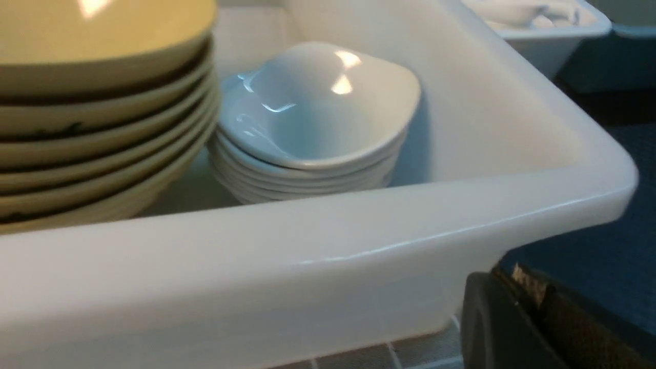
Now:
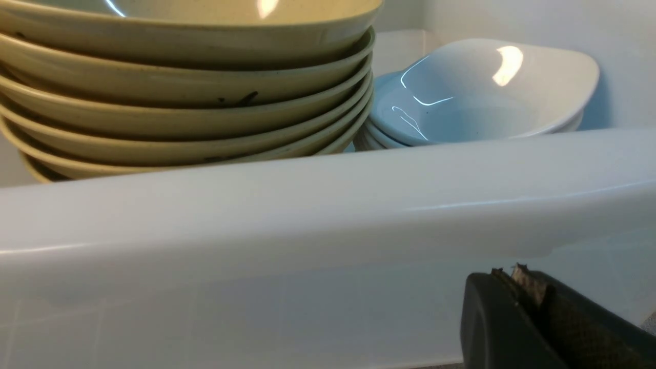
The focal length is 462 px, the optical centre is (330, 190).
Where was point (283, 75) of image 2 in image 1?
[110, 105]
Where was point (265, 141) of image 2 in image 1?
[95, 168]
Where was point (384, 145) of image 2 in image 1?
[234, 157]
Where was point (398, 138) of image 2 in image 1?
[247, 149]
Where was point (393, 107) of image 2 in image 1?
[241, 116]
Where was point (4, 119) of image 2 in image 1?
out of view
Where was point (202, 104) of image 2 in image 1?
[19, 137]
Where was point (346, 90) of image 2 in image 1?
[182, 110]
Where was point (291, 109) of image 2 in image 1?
[124, 135]
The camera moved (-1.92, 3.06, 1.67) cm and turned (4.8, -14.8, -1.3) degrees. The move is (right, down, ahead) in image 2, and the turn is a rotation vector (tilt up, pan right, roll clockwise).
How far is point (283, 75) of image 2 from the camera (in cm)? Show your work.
Match in image 1: (110, 105)
Lens distortion: small
With the camera's turn undone = (110, 105) rotated by (-4.8, 14.8, 1.3) degrees = (246, 147)
Shift in y = 147 − 75 = 72 px
Pixels from centre = 147 − 190 = -43 px
Depth = (focal length × move down − pixels from centre × move ahead) ÷ shift = (462 × 3.06 − (-43) × 1.67) ÷ 72 = (1413.72 − (-71.81)) ÷ 72 = 1485.53 ÷ 72 = 20.6 cm
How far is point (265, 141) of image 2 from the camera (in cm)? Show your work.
Match in image 1: (95, 168)
Lens distortion: small
With the camera's turn undone = (95, 168) rotated by (-4.8, 14.8, 1.3) degrees = (231, 204)
Shift in y = 204 − 141 = 63 px
Pixels from centre = 204 − 190 = 14 px
Depth = (focal length × move down − pixels from centre × move ahead) ÷ shift = (462 × 3.06 − 14 × 1.67) ÷ 63 = (1413.72 − 23.38) ÷ 63 = 1390.34 ÷ 63 = 22.1 cm
